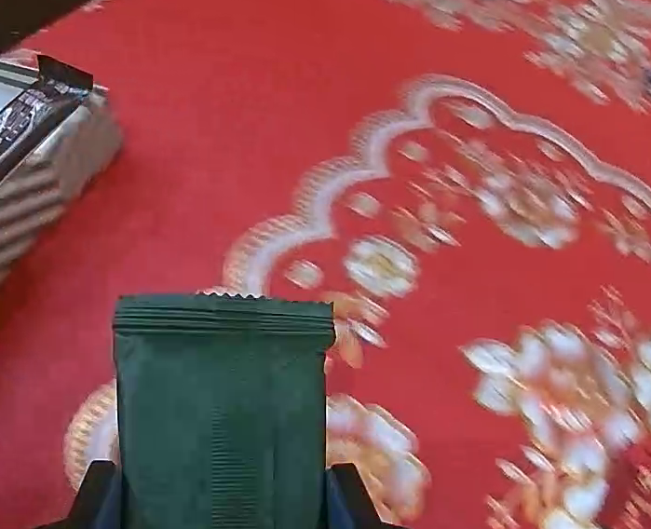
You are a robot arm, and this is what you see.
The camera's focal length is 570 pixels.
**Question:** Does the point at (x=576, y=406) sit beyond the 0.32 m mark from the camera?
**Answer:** No.

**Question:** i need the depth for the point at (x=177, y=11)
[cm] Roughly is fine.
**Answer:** Maybe 33 cm.

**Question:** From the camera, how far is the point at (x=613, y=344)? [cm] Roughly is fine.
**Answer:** Looks like 21 cm.

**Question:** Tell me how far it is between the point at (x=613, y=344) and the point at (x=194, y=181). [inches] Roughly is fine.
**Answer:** That's roughly 8 in.

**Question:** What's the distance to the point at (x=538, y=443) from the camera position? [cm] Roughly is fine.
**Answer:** It's about 19 cm away.

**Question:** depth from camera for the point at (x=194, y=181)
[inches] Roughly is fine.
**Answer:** It's 10 in away.

